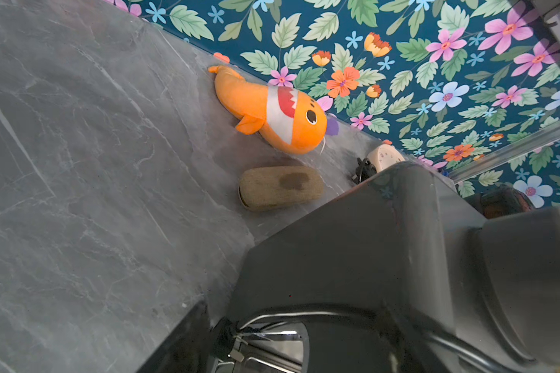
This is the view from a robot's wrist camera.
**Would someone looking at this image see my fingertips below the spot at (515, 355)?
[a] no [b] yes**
[a]

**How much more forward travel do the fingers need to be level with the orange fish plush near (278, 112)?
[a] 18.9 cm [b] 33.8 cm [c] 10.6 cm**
[b]

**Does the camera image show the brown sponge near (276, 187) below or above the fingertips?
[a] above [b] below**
[a]

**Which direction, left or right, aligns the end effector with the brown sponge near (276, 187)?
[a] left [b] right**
[a]

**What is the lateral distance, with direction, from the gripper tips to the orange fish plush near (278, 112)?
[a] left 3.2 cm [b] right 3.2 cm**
[a]

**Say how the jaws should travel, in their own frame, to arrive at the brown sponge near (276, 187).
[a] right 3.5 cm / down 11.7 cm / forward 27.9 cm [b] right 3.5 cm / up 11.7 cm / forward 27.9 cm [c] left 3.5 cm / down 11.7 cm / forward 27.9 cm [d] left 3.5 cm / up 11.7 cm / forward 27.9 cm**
[c]

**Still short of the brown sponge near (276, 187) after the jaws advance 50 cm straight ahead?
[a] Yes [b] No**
[b]

